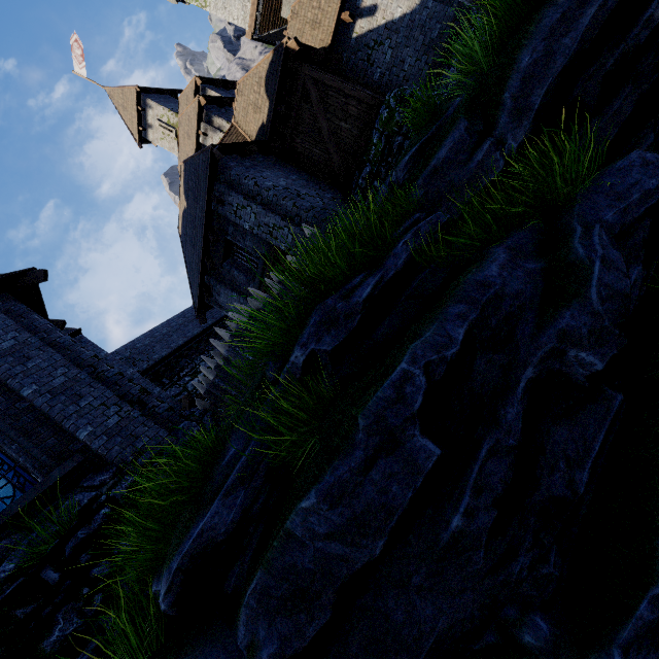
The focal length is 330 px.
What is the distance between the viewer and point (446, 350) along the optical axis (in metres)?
2.59

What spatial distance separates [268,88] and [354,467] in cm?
1366

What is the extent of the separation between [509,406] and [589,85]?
4.10m

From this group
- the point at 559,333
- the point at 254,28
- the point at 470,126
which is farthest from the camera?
the point at 254,28

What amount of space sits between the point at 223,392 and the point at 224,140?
12.3m

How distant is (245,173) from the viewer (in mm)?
10742

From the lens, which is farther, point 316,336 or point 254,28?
point 254,28

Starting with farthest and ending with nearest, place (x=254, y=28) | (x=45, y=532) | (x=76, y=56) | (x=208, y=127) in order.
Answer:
(x=254, y=28), (x=76, y=56), (x=208, y=127), (x=45, y=532)

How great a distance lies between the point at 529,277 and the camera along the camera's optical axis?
3152 millimetres

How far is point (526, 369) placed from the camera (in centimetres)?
278

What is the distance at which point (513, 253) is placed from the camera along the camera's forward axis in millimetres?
3496

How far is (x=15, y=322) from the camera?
25.1ft

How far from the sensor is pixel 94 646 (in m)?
4.23

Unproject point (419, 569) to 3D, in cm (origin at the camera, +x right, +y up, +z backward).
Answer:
(71, -190, -260)

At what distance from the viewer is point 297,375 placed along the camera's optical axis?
3.59 metres

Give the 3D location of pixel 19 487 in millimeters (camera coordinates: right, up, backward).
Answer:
(-5495, -2798, -5832)

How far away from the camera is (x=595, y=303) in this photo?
106 inches

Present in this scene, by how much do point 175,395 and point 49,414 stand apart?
51.7 ft

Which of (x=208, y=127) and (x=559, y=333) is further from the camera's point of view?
(x=208, y=127)

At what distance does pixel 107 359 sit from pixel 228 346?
10.1 meters

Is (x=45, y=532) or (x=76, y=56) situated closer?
(x=45, y=532)

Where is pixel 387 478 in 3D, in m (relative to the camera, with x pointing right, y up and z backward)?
(0.41, -1.04, -2.30)

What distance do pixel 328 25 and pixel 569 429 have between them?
1574cm
